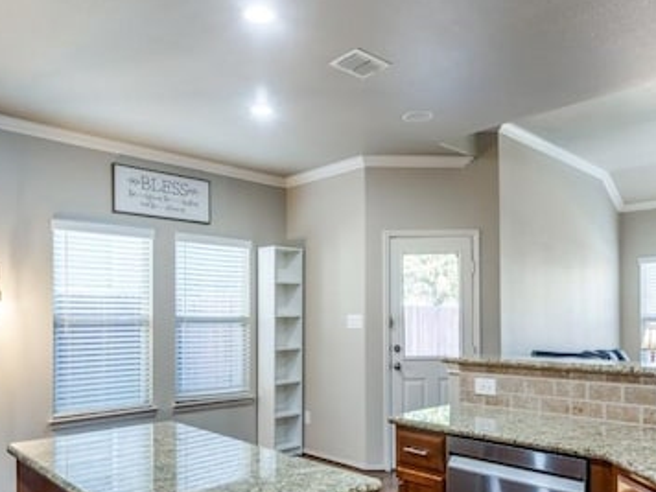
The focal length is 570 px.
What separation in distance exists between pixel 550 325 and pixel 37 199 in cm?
459

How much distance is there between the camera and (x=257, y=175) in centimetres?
565

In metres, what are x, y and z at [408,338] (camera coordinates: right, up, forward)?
(0.72, -0.84, 5.01)

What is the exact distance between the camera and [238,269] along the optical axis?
5429 millimetres

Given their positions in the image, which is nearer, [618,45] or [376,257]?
[618,45]

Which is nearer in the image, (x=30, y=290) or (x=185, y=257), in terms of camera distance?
(x=30, y=290)

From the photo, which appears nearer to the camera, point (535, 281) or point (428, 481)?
point (428, 481)

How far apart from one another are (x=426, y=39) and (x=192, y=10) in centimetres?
116

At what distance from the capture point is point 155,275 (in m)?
4.78

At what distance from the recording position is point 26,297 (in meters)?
4.03

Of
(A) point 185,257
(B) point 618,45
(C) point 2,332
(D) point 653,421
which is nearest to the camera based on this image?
(D) point 653,421

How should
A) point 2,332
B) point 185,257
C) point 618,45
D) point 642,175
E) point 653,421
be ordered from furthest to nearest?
point 642,175, point 185,257, point 2,332, point 618,45, point 653,421

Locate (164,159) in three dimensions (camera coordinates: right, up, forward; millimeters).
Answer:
(-1399, 719, 4971)

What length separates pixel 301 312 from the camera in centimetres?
560

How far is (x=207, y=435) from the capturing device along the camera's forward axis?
6.62 feet

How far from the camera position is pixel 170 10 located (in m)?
2.73

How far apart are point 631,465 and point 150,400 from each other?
3.85 meters

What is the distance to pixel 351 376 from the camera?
16.6ft

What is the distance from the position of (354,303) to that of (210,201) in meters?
1.61

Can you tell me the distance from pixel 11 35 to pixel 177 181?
2145mm

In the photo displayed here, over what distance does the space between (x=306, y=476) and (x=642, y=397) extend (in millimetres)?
1590

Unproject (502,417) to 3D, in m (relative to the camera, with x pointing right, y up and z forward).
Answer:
(0.81, -0.81, 2.57)

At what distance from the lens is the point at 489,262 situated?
16.2 feet
